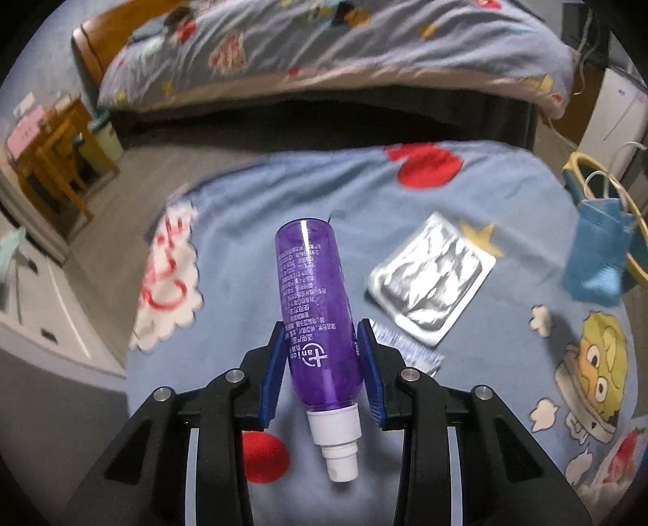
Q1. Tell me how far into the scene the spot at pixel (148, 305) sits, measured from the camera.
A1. 16.9 cm

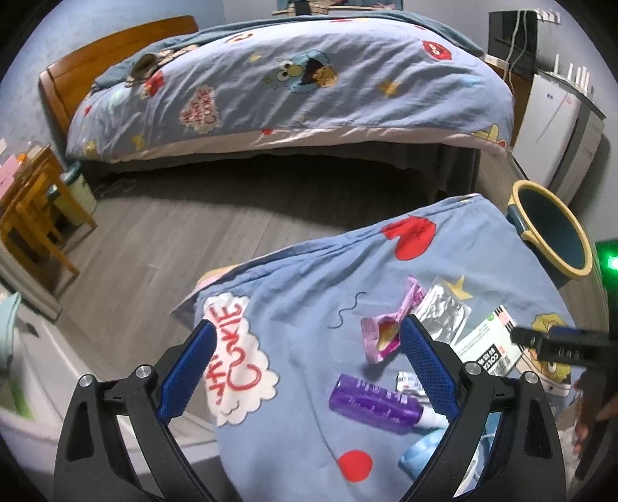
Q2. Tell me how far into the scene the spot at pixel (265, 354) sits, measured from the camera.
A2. 23.0 cm

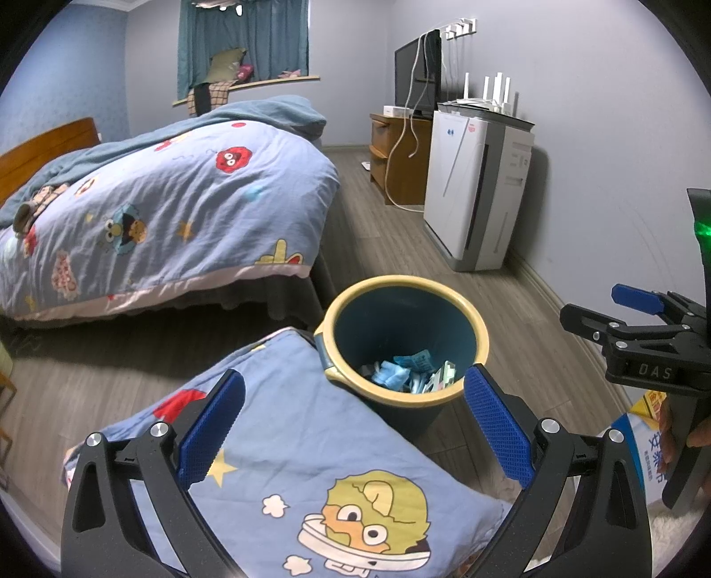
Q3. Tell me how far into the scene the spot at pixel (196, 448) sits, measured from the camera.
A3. 6.6 cm

